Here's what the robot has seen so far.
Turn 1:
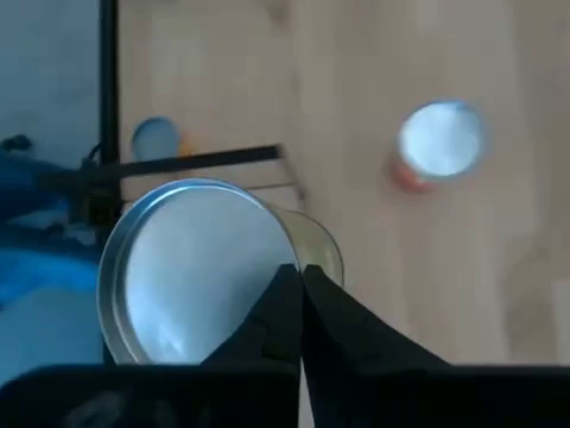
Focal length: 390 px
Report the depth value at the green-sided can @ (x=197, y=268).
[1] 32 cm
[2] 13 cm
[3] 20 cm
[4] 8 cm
2
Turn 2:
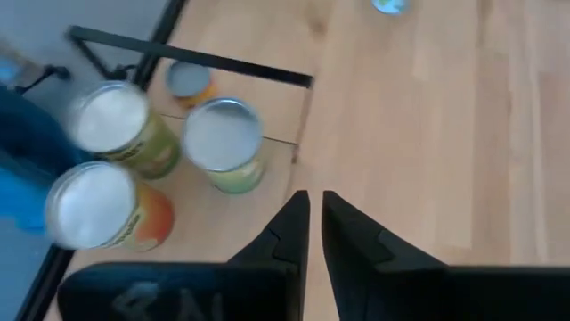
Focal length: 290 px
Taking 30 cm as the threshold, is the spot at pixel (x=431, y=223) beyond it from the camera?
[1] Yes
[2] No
1
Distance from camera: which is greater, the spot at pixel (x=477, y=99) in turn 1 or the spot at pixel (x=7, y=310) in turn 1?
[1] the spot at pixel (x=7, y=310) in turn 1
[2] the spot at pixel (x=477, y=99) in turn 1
1
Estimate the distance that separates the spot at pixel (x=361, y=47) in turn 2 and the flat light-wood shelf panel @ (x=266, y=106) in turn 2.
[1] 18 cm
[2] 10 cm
1
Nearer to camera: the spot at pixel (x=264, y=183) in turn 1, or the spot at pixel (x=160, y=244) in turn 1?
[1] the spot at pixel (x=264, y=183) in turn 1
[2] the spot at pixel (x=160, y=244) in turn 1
2
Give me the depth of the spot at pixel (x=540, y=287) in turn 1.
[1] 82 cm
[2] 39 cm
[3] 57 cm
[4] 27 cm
2
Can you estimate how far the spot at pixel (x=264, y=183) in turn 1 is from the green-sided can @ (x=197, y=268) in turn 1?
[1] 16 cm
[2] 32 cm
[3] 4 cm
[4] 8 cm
2
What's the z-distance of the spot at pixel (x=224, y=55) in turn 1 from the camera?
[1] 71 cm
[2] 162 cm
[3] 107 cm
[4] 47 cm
4
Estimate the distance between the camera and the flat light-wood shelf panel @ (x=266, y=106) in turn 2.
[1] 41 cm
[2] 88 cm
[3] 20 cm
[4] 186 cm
1
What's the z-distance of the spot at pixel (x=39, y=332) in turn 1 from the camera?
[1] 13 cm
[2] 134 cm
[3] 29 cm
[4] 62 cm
2
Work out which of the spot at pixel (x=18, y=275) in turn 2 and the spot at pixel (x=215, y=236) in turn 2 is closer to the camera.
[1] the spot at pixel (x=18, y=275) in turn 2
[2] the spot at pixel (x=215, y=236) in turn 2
2
